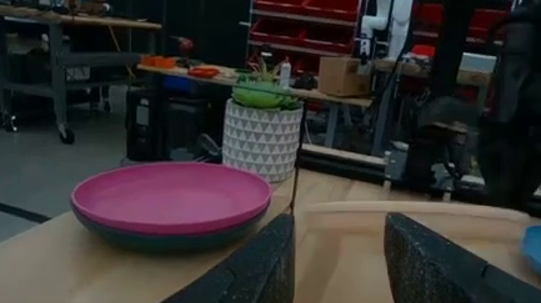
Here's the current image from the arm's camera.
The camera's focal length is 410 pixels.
is the dark teal plate at pixel (171, 241) further away than 0.2 meters from cam
Answer: yes
Report the point-to-point distance between the dark teal plate at pixel (171, 241) and the point at (399, 185). I need it in meters. Number only.
Answer: 0.49
What's the z-distance of the point at (80, 134) from the camera, in meters? Number only.
Answer: 4.01
Estimate the distance from the camera to the point at (45, 167). I need it in meters. Number only.
Answer: 3.15
Given the point at (399, 185) and the point at (134, 3), return the one farther from the camera.
Answer: point at (134, 3)
What's the z-distance of the point at (354, 102) from the camera, in meters? Number only.
Answer: 2.67
What distance is the point at (446, 136) from the camera at, in meters? Number only.
Answer: 0.70
I want to know how far the point at (51, 170) is from the camera. I need it in meters. Number only.
Answer: 3.10
